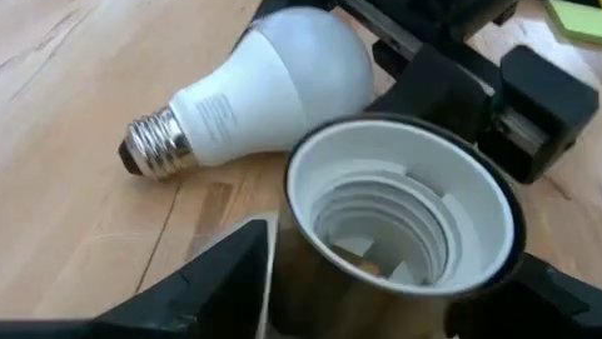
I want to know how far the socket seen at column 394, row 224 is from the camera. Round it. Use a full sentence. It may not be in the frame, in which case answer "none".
The z-distance from the camera to the socket seen at column 394, row 224 is 9 cm.
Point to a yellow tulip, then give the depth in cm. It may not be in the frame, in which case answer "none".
none
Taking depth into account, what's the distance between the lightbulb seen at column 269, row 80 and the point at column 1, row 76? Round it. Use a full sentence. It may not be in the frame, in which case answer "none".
The actual distance between the lightbulb seen at column 269, row 80 and the point at column 1, row 76 is close to 14 cm.
